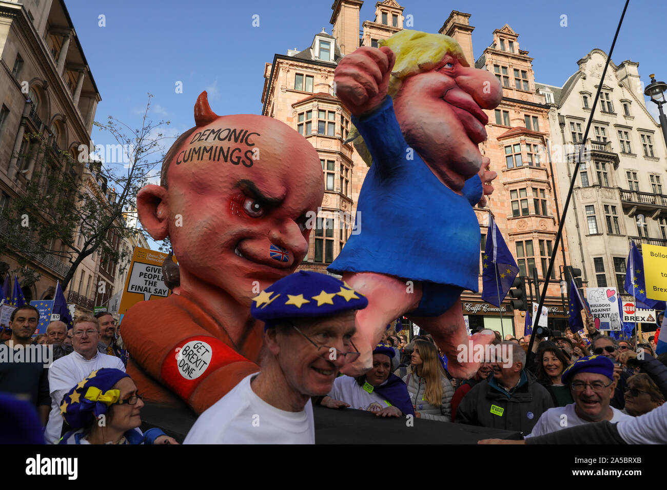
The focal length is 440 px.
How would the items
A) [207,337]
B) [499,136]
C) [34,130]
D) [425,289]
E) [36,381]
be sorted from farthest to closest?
[499,136]
[34,130]
[36,381]
[425,289]
[207,337]

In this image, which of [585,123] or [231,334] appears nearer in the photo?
[231,334]

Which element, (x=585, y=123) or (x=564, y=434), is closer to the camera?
(x=564, y=434)

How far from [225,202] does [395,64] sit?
1.32m

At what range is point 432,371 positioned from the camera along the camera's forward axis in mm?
3656

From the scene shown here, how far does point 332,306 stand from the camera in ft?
3.71

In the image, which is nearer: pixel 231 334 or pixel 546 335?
pixel 231 334

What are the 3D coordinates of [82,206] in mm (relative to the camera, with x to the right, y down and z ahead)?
(-6117, -943, 10664)

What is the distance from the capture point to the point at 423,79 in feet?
8.32

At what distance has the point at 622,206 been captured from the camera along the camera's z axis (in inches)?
951

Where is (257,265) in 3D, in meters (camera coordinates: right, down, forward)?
(-0.37, 0.10, 2.15)

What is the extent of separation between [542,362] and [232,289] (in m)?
2.84

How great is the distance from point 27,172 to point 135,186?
8.06 meters

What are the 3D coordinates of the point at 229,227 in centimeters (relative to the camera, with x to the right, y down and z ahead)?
(-50, -9, 211)

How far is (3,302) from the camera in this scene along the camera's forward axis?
665cm

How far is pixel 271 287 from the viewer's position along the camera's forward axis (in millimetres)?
1251

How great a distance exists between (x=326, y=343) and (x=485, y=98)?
2082mm

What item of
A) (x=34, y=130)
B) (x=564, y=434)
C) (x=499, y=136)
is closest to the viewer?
(x=564, y=434)

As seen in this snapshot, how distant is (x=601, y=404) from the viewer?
2.38m

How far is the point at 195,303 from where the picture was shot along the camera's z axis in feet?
7.34

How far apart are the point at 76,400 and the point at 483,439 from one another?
167 centimetres

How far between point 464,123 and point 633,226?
2695 cm

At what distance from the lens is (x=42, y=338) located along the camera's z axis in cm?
505
